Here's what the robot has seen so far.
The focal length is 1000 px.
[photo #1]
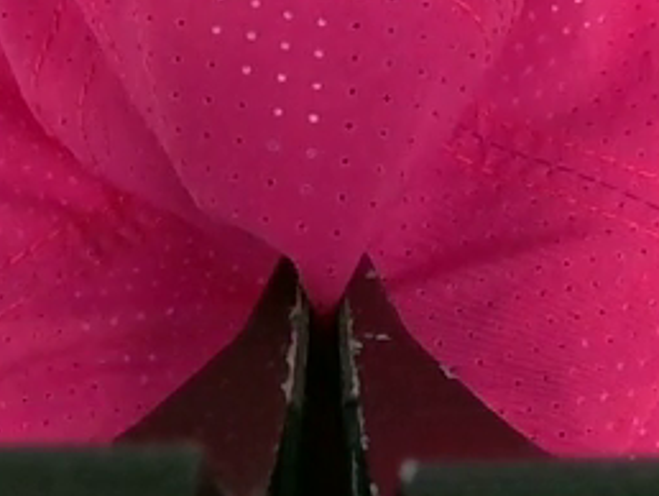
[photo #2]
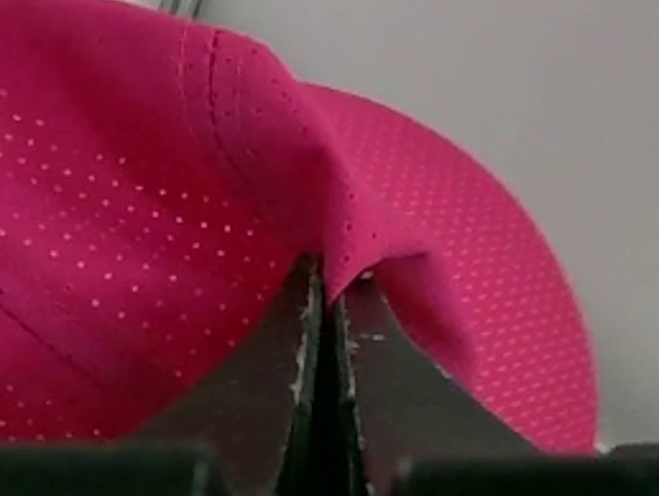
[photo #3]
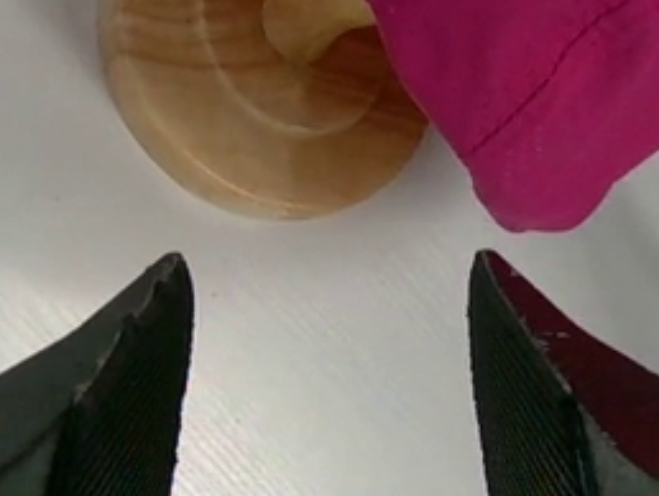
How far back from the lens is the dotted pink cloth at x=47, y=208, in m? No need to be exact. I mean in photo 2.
0.15
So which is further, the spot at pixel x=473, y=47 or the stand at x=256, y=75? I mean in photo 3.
stand at x=256, y=75
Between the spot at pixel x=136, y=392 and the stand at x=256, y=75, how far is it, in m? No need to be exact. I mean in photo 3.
0.28
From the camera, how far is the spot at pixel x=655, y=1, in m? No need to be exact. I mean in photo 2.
0.66
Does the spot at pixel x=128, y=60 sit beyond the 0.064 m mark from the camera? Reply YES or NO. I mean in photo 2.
YES.
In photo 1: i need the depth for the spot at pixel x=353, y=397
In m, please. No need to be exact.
0.09
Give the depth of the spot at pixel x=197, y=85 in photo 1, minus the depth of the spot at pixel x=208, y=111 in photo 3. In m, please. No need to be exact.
-0.25
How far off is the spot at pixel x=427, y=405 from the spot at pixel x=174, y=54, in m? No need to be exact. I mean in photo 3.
0.19
